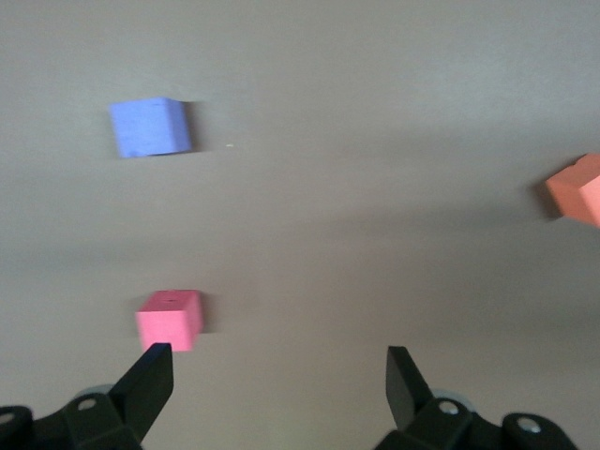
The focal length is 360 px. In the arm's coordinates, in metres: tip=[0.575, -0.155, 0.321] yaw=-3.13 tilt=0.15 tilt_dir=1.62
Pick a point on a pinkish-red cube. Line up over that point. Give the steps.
Pinkish-red cube: at (170, 319)
Going straight down, the gripper lands at: (293, 218)
Error right in the picture ≈ -0.159 m
Error up in the picture ≈ -0.115 m
Picture right, in the arm's axes = (cos(yaw), sin(yaw)) = (cos(-3.13), sin(-3.13)) = (-1.000, -0.012)
Picture up, in the arm's axes = (-sin(yaw), cos(yaw)) = (0.012, -1.000)
Move = error right * picture right + error up * picture up = -0.159 * (-1.000, -0.012) + (-0.115) * (0.012, -1.000) = (0.158, 0.117) m
Goal = tip + move = (0.575, -0.155) + (0.158, 0.117) = (0.733, -0.038) m
Length of the move = sqrt(0.158^2 + 0.117^2) = 0.197 m
Lined up to begin with (within 0.02 m)? 0.197 >= 0.02, so no
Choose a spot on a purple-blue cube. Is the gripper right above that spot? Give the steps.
Purple-blue cube: at (148, 127)
Going straight down, the gripper lands at: (293, 218)
Error right in the picture ≈ -0.155 m
Error up in the picture ≈ 0.119 m
Picture right, in the arm's axes = (cos(yaw), sin(yaw)) = (cos(-3.13), sin(-3.13)) = (-1.000, -0.012)
Picture up, in the arm's axes = (-sin(yaw), cos(yaw)) = (0.012, -1.000)
Move = error right * picture right + error up * picture up = -0.155 * (-1.000, -0.012) + 0.119 * (0.012, -1.000) = (0.156, -0.117) m
Goal = tip + move = (0.575, -0.155) + (0.156, -0.117) = (0.731, -0.272) m
Length of the move = sqrt(0.156^2 + (-0.117)^2) = 0.195 m
Lined up (within 0.02 m)? 0.195 >= 0.02, so no
